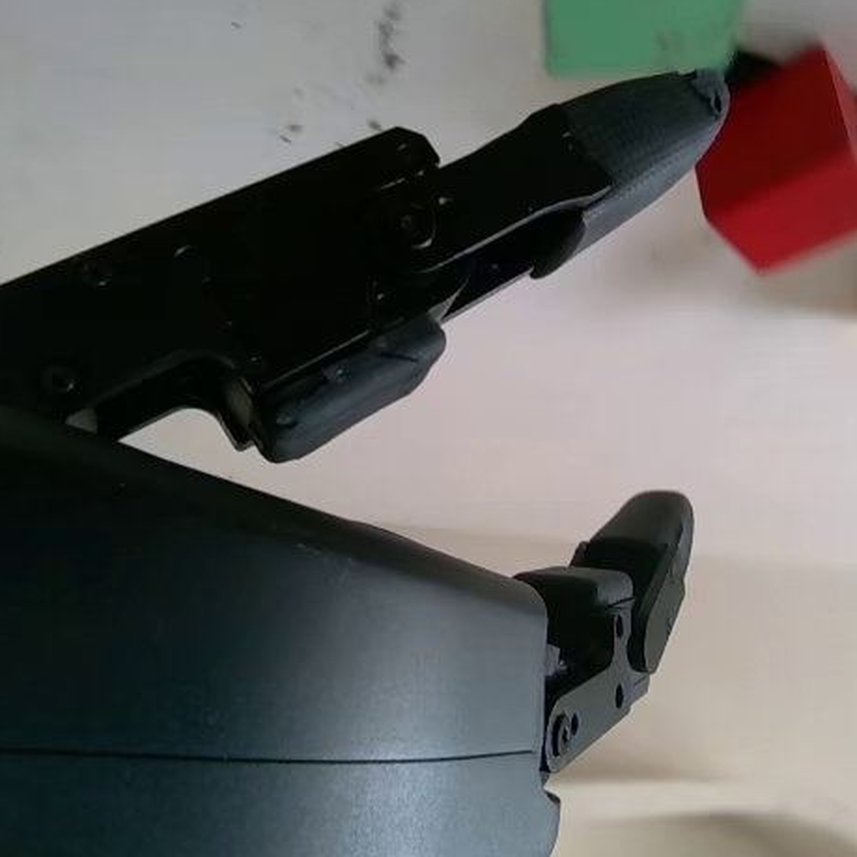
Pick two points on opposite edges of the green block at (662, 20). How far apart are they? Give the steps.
Physical span ≈ 4.8 cm
Opposite edges: (544, 20), (740, 20)
Span in the image = 740 - 544 = 196 px
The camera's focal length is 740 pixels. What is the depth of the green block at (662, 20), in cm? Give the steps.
Depth = focal length * physical span / span in the image = 740 * 4.8 / 196 = 18.1 cm
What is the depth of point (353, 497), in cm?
65.9
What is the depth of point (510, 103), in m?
0.261
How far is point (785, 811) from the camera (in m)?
0.696
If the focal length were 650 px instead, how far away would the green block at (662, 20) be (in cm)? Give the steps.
Depth = focal length * physical span / span in the image = 650 * 4.8 / 196 = 15.9 cm
